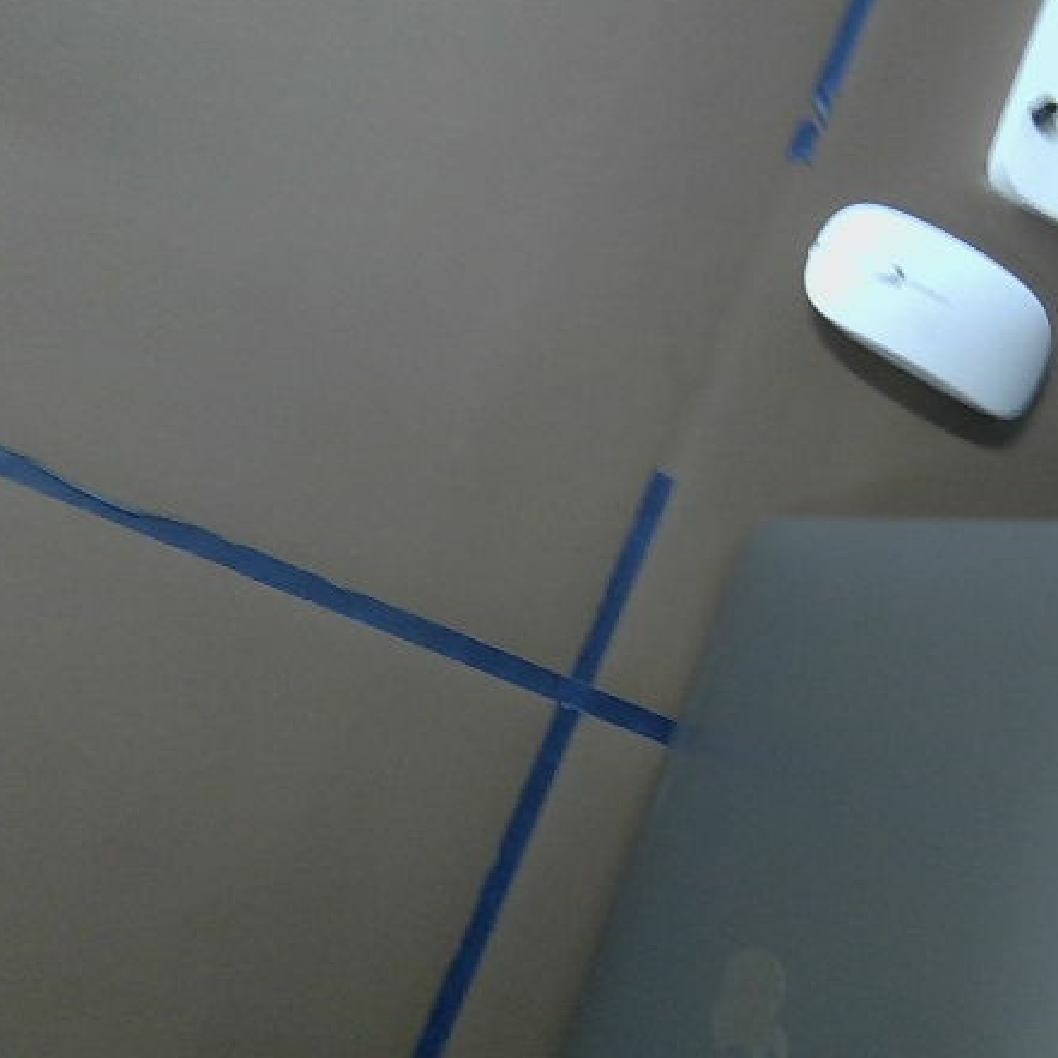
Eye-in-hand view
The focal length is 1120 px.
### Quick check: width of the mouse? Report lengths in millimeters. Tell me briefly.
Somewhere near 58 mm.

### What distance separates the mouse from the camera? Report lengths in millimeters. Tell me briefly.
Around 447 mm.

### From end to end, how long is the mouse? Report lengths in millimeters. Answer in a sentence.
I make the mouse about 113 mm.

